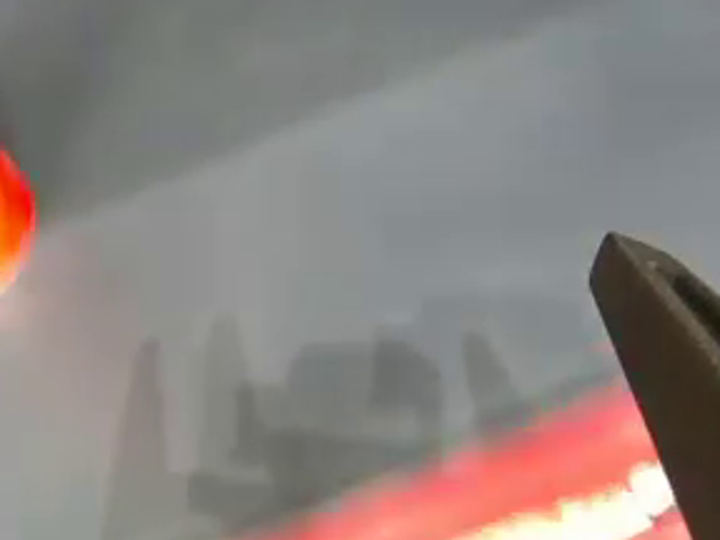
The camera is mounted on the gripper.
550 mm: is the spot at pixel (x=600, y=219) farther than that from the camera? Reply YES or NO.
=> NO
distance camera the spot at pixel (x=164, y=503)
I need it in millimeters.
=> About 248 mm from the camera.
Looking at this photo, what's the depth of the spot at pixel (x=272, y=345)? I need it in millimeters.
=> 274 mm from the camera.
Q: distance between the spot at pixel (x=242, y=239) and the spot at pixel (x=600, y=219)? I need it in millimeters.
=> About 121 mm apart.
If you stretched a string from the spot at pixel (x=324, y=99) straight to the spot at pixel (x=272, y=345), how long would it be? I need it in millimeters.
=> Somewhere around 108 mm.
